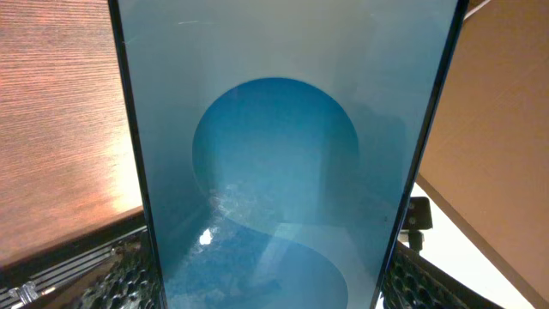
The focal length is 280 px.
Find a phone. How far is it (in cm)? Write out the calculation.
Position in the image: (283, 88)
Endpoints: (135, 154), (420, 154)
Apparent size = 420 - 135 = 285 px
True size ≈ 7.5 cm
Distance from the camera = focal length * true size / apparent size = 280 * 7.5 / 285 = 7.4 cm
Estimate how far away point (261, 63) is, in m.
0.066
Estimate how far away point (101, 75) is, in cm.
21.1
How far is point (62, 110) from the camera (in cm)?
21.2
